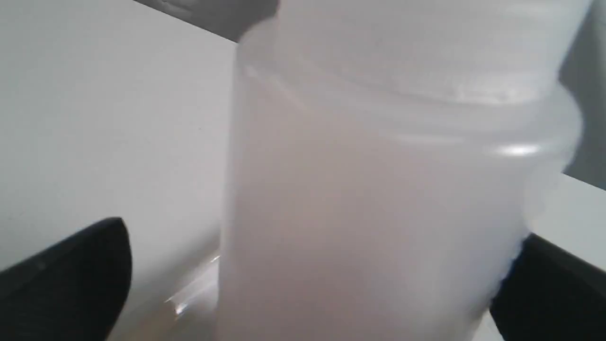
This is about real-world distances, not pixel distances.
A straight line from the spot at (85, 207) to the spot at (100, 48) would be 23.9 cm long.
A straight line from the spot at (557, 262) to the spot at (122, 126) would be 28.8 cm long.
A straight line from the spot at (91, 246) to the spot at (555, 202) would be 39.0 cm long.
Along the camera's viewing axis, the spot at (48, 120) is 29.3 cm out.
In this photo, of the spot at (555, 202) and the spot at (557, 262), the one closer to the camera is the spot at (557, 262).
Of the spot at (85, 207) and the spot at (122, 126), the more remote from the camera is the spot at (122, 126).
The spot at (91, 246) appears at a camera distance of 9.1 cm.
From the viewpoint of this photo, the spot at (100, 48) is 41.2 cm away.
